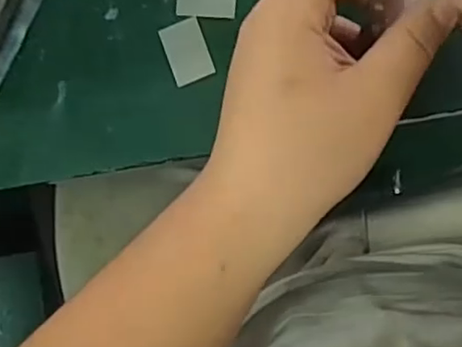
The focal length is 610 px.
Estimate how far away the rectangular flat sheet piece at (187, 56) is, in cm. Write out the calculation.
Endpoints: (176, 22), (197, 81)
Real size ≈ 3.3 cm
Size in pixels = sqrt((197 - 176)^2 + (81 - 22)^2) = 63 px
Distance = focal length * real size / size in pixels = 610 * 3.3 / 63 = 32.0 cm
